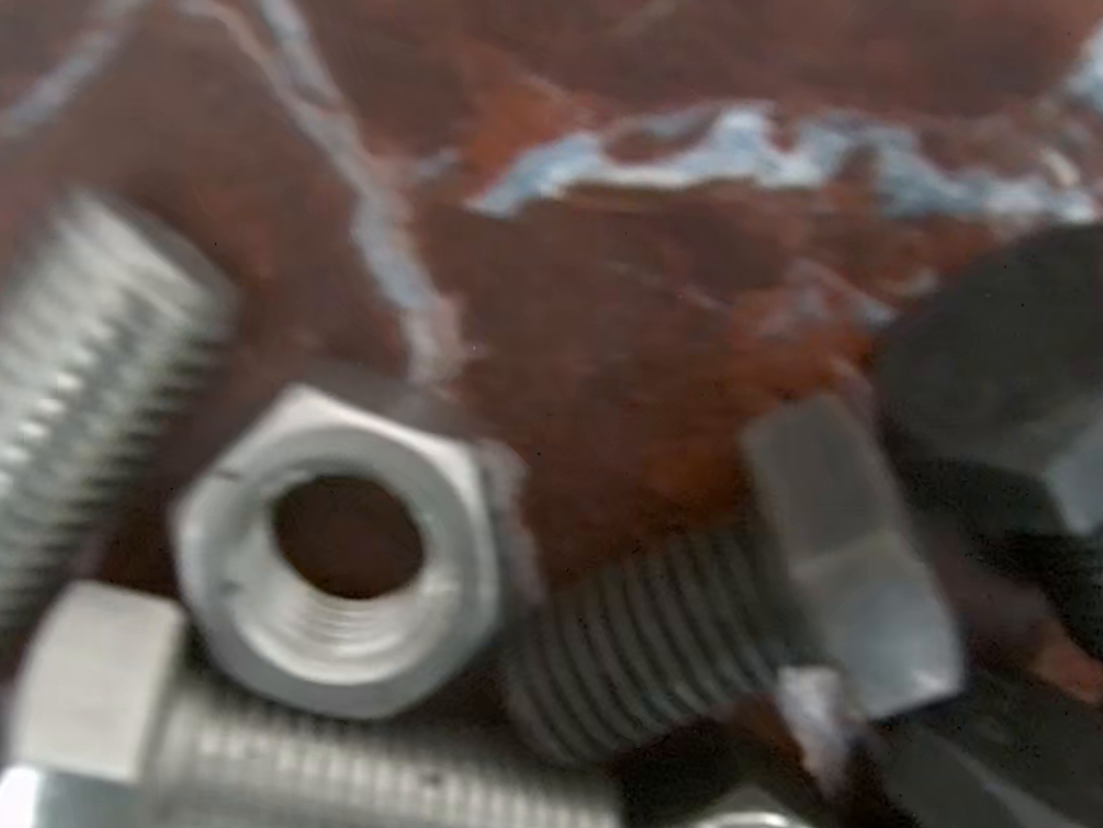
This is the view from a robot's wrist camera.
Question: the depth at the silver nut seen at (333,654)?
1. 16 centimeters 2. 36 centimeters 3. 8 centimeters 4. 4 centimeters
Answer: 3. 8 centimeters

Question: In this image, is the silver nut seen at (333,654) narrower than 5 centimeters?
1. No 2. Yes
Answer: 2. Yes

